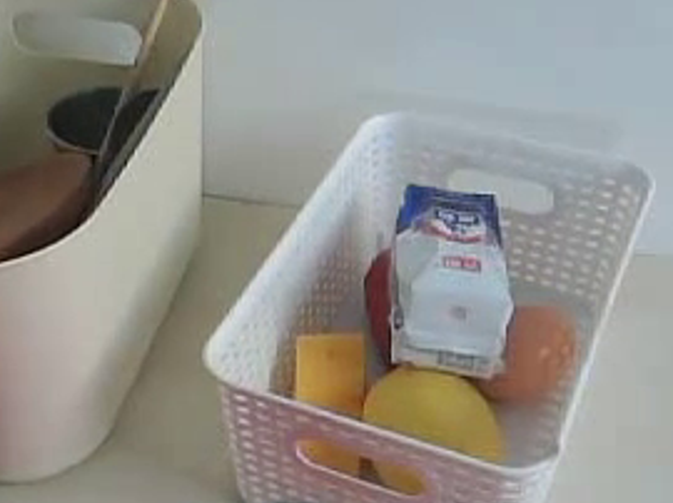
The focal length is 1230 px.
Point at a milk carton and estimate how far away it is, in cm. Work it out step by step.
Position in the image: (449, 275)
Edges: (395, 281), (507, 281)
Size in the image = 507 - 395 = 112 px
Physical size ≈ 4.8 cm
Distance = focal length * physical size / size in the image = 1230 * 4.8 / 112 = 52.7 cm
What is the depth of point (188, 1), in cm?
63.3
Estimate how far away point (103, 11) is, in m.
0.668
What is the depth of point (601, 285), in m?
0.629
